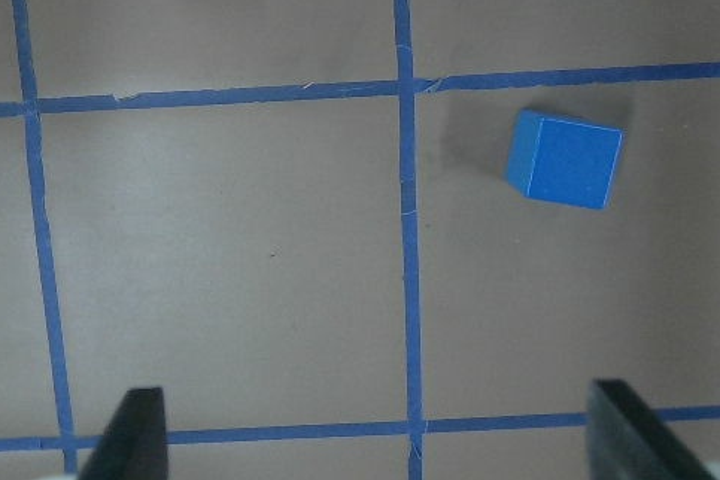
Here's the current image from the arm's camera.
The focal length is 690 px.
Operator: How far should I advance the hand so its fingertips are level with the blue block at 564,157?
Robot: 245 millimetres
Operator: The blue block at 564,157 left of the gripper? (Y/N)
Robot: N
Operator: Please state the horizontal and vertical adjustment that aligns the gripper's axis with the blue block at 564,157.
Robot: right 128 millimetres; up 26 millimetres
